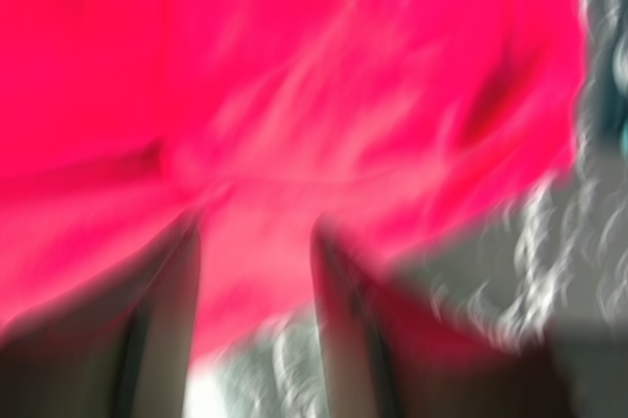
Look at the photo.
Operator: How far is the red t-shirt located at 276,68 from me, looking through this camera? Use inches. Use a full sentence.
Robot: Along the camera's viewing axis, the red t-shirt located at 276,68 is 7.8 inches out.
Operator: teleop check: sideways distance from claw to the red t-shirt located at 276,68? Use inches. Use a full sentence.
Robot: Taken left-right from the claw, the red t-shirt located at 276,68 is located 0.2 inches to the right.
